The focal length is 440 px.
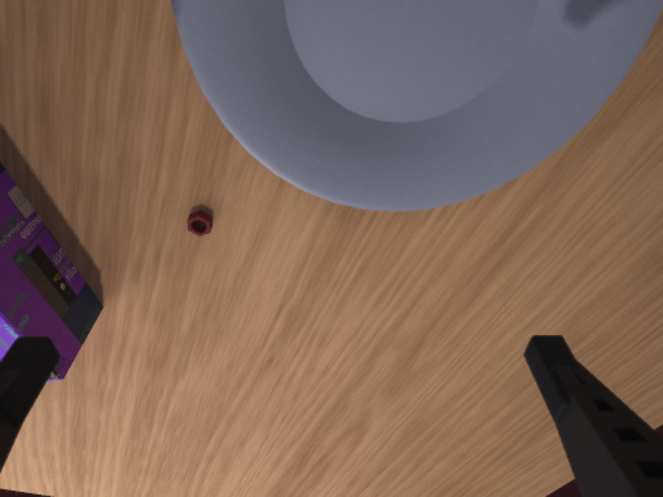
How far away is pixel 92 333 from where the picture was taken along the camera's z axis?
0.794ft

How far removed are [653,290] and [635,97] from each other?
4.35 inches

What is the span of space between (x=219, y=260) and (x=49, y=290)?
0.240 ft

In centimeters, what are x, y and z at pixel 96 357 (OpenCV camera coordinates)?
(-13.6, 6.3, 25.5)

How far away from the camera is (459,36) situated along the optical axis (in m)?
0.145

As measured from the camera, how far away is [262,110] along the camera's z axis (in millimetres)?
152

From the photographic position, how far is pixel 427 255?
0.683 feet

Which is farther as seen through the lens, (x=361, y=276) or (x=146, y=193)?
(x=361, y=276)

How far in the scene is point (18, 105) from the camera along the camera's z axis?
16.3 centimetres

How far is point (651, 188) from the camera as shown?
0.609ft

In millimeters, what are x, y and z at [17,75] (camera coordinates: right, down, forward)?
(-112, -61, 157)

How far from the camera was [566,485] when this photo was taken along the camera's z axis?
6.075 ft

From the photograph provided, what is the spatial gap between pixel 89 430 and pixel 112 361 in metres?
0.085

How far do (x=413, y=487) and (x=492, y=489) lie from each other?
6.6 centimetres

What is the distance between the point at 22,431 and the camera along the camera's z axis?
306 millimetres

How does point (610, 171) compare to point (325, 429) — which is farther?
point (325, 429)

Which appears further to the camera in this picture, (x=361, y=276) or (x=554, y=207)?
(x=361, y=276)
